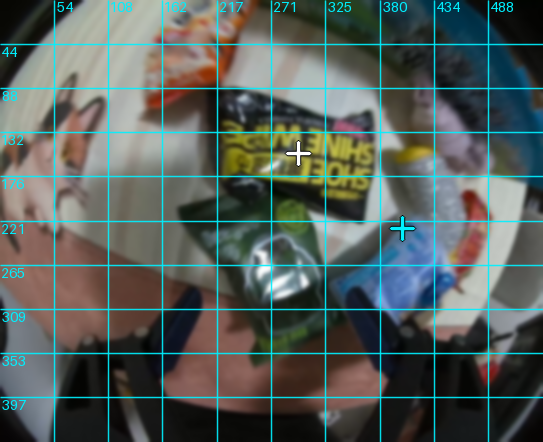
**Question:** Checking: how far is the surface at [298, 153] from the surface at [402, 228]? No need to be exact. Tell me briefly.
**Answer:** Best guess: 10 cm.

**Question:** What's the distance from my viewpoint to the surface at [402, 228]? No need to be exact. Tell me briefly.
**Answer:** Maybe 14 cm.

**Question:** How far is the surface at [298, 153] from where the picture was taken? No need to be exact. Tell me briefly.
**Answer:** 11 cm.

